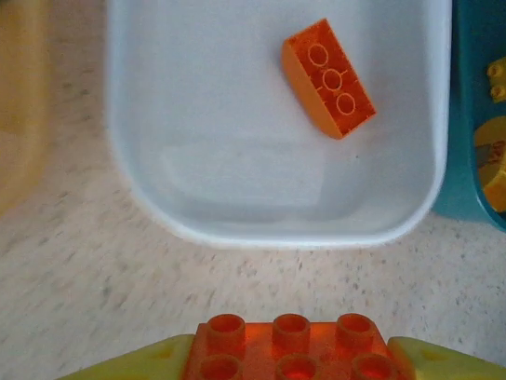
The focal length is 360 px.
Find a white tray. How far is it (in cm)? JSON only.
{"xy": [219, 151], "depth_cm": 20.8}
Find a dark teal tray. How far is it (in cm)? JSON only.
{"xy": [490, 30], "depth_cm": 29.3}
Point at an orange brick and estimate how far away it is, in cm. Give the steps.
Pixel: (319, 70)
Edges: (298, 33), (351, 131)
Span in pixels = √((351 - 298)² + (131 - 33)²) = 111 px
Actual span ≈ 6.3 cm
Distance = focal length · actual span / span in pixels = 360 · 6.3 / 111 = 20.4 cm
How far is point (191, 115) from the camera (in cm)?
20.1
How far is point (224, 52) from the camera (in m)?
0.208
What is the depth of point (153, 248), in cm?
19.9
